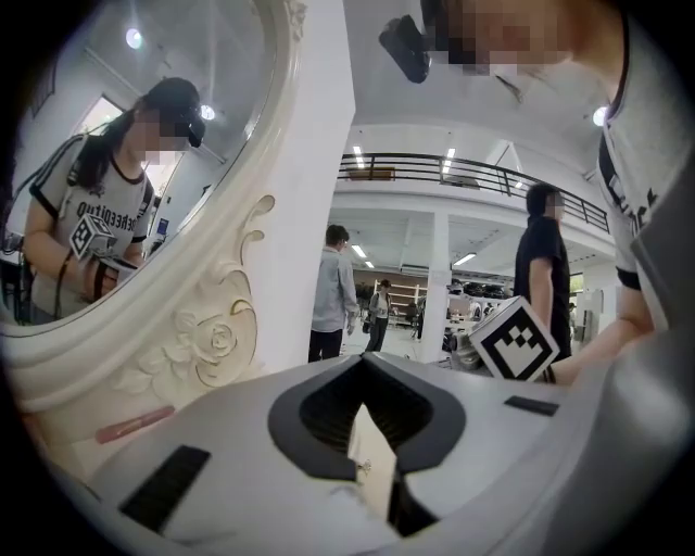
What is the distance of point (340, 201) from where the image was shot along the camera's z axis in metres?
2.336

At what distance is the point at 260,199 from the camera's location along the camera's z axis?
21.2 cm

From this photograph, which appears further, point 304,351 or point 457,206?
point 457,206

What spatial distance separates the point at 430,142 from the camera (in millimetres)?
2607

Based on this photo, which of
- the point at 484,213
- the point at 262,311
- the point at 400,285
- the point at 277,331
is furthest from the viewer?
the point at 400,285

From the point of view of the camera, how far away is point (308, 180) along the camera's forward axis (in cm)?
38.6

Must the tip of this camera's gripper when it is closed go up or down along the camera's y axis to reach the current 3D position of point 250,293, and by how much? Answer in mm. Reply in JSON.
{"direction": "up", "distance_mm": 26}

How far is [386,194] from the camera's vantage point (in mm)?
2189

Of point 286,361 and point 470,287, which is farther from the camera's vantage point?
point 470,287

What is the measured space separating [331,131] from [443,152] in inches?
143.78

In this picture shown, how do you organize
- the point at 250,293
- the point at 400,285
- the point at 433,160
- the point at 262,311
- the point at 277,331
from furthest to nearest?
the point at 400,285 > the point at 433,160 > the point at 277,331 > the point at 262,311 > the point at 250,293

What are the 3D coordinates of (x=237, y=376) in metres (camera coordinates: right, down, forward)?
(-0.177, 0.153, 0.198)

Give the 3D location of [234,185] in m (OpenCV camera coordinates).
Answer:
(-0.153, -0.118, 0.168)

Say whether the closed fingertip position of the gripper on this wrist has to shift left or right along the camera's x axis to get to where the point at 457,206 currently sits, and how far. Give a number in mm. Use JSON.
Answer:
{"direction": "right", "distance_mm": 1461}

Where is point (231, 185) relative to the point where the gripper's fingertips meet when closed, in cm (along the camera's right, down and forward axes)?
(-16.3, -17.1, 5.6)

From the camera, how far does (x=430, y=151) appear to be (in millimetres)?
2758

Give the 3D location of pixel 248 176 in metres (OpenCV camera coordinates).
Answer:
(-0.144, -0.139, 0.183)

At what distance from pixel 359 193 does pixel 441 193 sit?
116.5 centimetres

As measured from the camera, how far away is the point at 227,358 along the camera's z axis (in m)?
0.183

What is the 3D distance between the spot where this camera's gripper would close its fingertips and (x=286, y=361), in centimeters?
36.2

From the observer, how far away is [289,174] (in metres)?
0.300

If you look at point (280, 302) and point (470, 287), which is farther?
point (470, 287)

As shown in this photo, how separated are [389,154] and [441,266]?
211.2cm

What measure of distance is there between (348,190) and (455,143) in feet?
8.583

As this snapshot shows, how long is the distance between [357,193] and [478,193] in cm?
177.2

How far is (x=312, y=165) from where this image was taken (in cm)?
38.2

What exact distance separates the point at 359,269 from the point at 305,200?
11.777 ft
